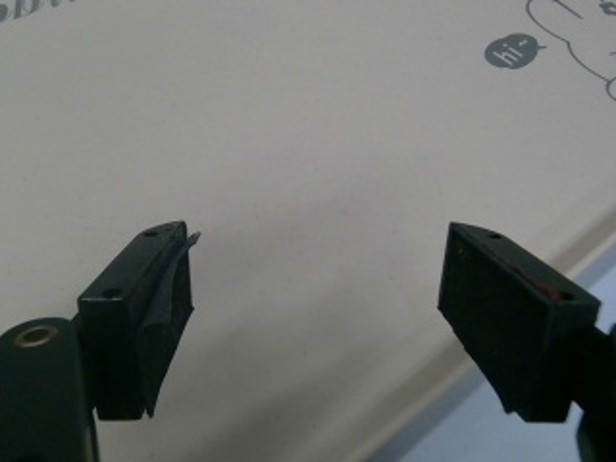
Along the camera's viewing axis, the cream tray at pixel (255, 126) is 158 mm out.
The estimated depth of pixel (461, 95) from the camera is 181 mm.
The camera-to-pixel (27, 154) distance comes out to 139 mm.
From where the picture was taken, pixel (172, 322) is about 79 mm away.
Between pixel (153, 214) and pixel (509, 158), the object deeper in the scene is pixel (509, 158).
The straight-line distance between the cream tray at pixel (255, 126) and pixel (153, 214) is 52 mm.
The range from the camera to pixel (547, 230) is 155 mm.
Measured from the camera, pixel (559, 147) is 174 mm away.
